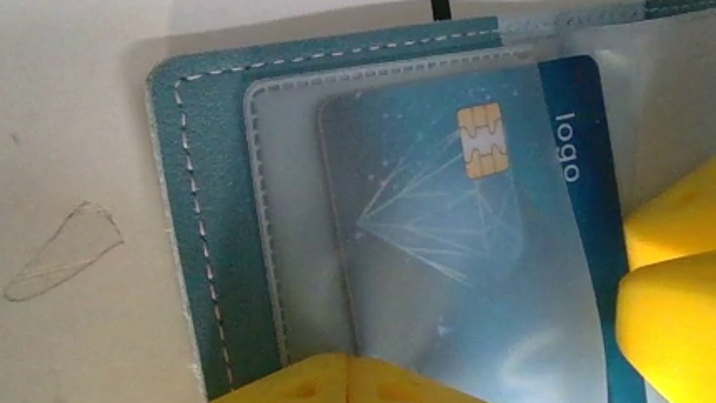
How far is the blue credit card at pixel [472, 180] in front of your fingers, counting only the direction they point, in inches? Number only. 0.8
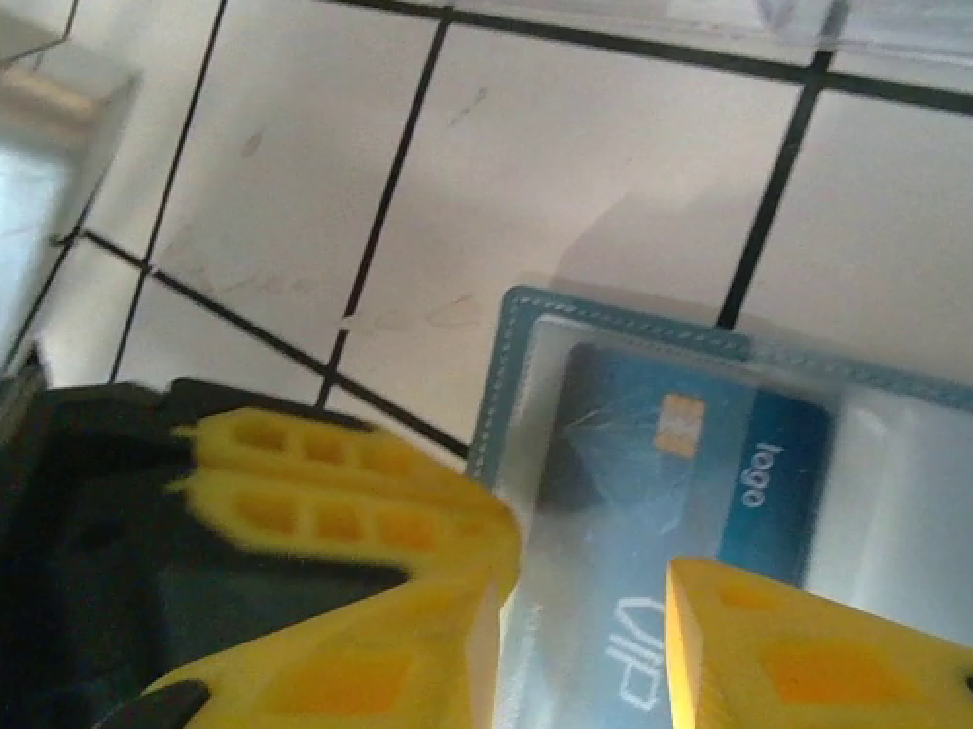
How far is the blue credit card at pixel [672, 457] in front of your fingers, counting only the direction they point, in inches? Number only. 2.0
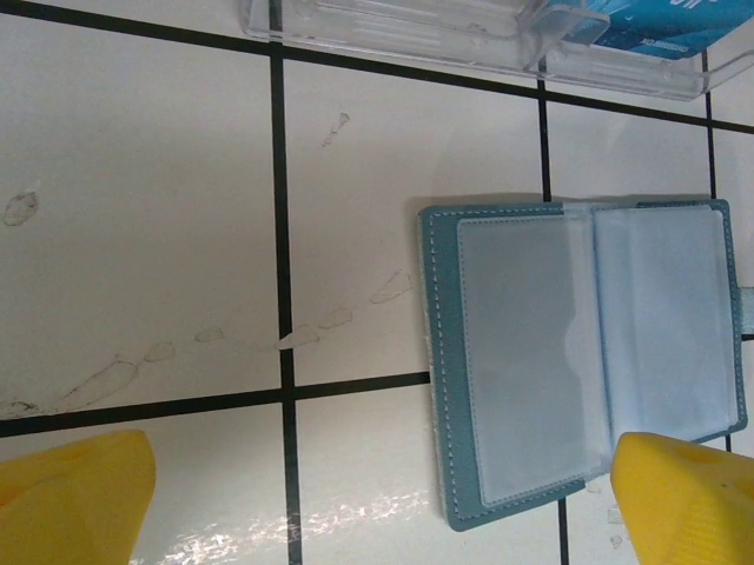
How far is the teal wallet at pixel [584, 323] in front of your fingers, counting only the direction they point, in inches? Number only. 2.9
